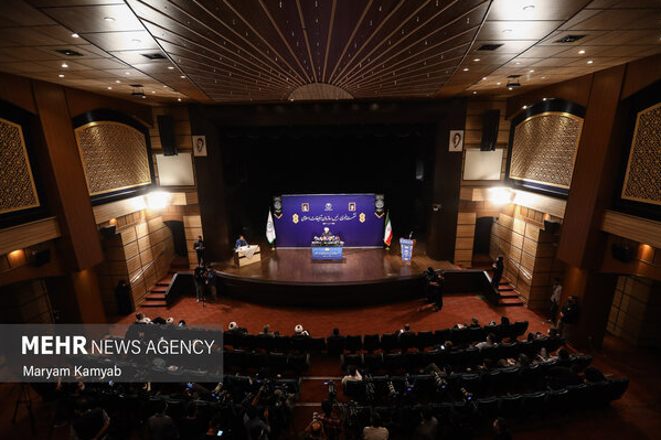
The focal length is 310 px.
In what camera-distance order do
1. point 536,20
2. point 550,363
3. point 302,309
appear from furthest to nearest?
point 302,309, point 550,363, point 536,20

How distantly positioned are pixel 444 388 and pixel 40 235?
983 cm

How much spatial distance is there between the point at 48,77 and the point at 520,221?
1467 centimetres

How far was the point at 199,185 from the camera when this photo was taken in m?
12.5

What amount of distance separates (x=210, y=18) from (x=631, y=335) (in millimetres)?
12877

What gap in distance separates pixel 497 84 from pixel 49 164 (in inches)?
488

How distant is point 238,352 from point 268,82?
22.0ft

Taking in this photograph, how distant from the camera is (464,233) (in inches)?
505

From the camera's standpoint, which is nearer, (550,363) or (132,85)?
(550,363)

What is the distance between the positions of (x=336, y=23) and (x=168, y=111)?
1020cm

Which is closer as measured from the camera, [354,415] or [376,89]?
[354,415]

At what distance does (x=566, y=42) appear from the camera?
549cm

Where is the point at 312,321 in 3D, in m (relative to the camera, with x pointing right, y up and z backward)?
(-0.57, -3.29, -9.84)

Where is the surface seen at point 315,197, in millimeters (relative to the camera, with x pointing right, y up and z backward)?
(-725, 1021, -14268)

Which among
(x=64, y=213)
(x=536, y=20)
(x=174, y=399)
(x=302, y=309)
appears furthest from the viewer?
(x=302, y=309)

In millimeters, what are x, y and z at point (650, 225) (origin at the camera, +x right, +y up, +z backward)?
(6732, -121, -6480)

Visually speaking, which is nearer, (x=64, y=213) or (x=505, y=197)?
(x=64, y=213)

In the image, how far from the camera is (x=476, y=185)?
12371 mm

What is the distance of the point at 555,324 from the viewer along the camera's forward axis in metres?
9.46

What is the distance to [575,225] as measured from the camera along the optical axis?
8185 mm

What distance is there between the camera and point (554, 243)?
10078 millimetres

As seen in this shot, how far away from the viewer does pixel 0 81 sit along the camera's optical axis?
255 inches

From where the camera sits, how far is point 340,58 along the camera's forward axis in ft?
19.7
